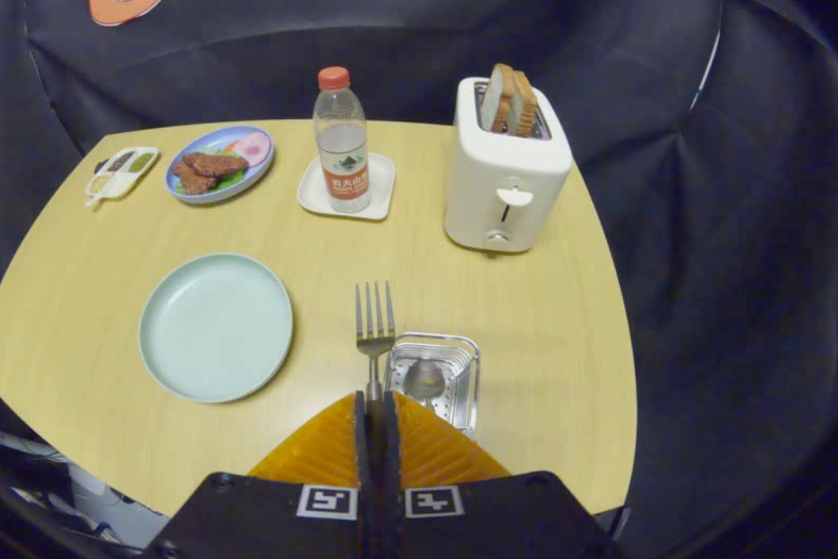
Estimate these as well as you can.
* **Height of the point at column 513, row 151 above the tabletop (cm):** 17.1
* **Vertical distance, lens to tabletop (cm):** 36.0
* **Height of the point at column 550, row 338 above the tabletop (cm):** 0.0
